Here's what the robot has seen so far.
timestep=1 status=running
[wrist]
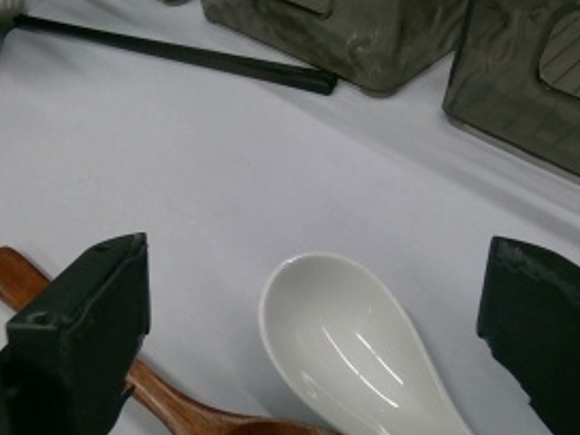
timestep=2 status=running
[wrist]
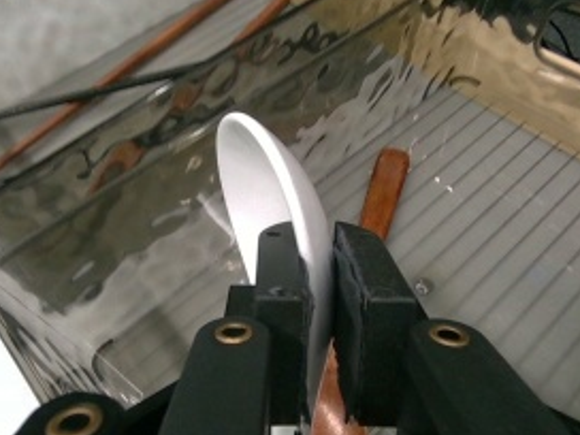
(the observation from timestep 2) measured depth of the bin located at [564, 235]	21.4 centimetres
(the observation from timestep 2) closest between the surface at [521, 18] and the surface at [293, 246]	the surface at [293, 246]
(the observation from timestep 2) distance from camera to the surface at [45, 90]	29.3 centimetres
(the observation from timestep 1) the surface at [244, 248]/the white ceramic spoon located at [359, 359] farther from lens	the surface at [244, 248]
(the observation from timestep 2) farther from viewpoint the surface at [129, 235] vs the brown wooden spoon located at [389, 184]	the brown wooden spoon located at [389, 184]
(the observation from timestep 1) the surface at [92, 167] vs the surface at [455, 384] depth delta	7.4 centimetres
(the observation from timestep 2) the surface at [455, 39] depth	24.9 centimetres
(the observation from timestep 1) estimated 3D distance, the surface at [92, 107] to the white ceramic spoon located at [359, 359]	19.4 centimetres
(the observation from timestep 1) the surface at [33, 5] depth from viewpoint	34.2 centimetres
